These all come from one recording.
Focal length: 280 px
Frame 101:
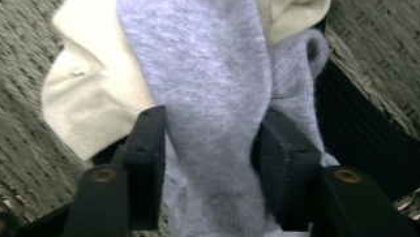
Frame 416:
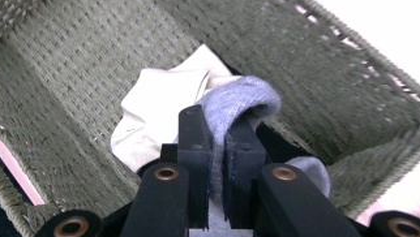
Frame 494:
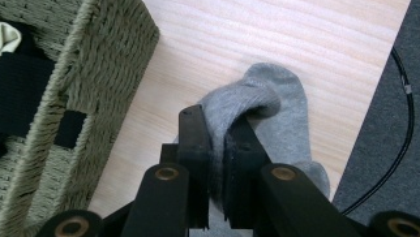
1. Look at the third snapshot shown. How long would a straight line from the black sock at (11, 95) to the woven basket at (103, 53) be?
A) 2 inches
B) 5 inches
B
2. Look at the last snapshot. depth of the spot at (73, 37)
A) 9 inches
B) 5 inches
B
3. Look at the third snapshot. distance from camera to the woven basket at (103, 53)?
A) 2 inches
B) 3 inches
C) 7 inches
C
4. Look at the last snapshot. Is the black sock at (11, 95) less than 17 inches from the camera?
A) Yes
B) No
A
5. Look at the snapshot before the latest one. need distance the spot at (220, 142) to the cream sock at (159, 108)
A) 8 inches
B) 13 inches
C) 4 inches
A
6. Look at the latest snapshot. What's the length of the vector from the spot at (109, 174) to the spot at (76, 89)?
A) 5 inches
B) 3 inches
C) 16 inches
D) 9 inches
A
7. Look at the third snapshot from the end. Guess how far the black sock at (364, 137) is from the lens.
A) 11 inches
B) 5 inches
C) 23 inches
B
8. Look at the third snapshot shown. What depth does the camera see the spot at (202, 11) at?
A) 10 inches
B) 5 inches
A
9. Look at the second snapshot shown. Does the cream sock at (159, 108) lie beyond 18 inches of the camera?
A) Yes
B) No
B
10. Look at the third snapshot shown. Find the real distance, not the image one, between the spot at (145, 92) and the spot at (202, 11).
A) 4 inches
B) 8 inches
A
